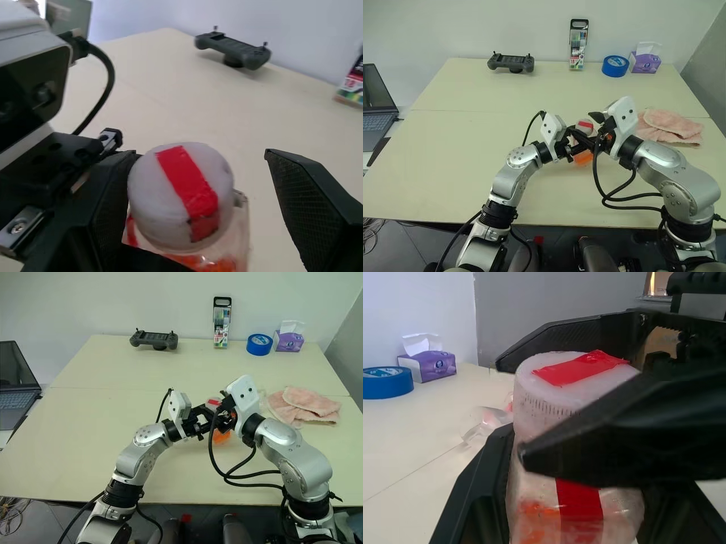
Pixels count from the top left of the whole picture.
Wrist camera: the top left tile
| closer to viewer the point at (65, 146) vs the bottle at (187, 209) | bottle at (187, 209) |
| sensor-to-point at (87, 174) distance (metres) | 0.114 |
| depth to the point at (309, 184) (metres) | 0.070 |
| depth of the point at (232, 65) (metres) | 0.598 |
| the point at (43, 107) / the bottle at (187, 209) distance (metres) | 0.082 |
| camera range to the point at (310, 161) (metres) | 0.078 |
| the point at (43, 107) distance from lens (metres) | 0.103 |
